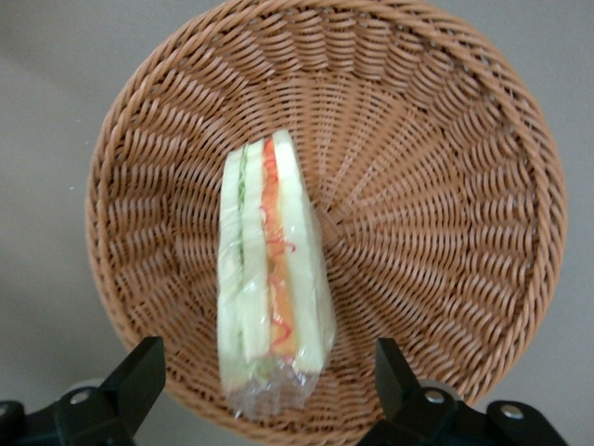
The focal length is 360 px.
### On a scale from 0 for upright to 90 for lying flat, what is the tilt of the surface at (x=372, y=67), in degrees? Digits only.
29

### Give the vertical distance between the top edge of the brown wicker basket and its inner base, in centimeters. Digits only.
4.5

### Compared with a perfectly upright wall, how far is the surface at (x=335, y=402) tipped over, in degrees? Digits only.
39

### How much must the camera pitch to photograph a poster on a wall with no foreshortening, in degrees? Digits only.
79

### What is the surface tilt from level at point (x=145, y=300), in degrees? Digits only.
58

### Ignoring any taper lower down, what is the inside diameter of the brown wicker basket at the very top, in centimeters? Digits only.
27.1

